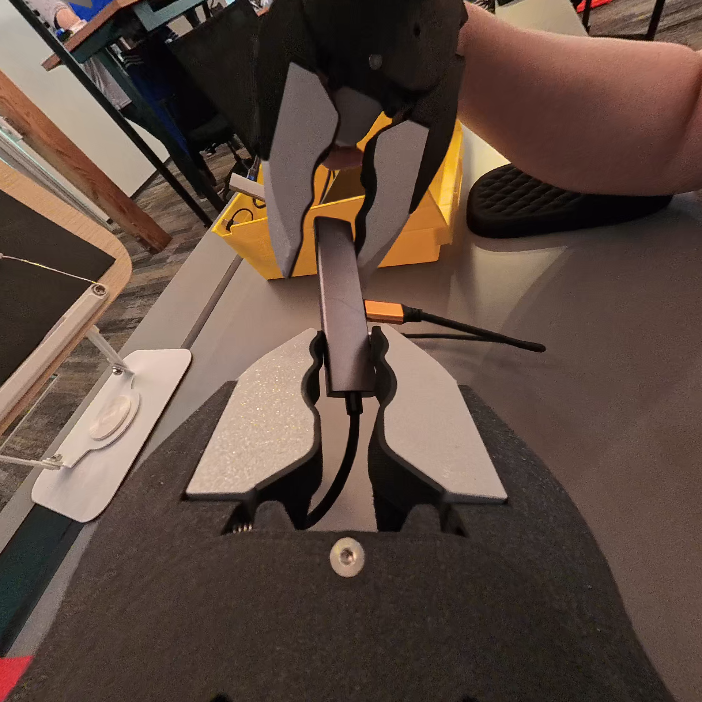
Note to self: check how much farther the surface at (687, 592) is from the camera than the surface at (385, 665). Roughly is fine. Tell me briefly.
Close to 112 mm.

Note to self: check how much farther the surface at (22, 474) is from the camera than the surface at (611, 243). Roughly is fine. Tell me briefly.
Close to 1372 mm.

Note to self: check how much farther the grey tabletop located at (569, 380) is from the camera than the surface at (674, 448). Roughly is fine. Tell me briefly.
Close to 43 mm.

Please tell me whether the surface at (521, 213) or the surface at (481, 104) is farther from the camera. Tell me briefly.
That's the surface at (521, 213).

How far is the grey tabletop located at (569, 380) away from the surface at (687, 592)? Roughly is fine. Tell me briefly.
127 mm or so.

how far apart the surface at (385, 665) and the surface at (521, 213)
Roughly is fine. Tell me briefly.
The distance is about 379 mm.

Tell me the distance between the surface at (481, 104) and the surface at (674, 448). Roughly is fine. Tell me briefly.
I get 277 mm.

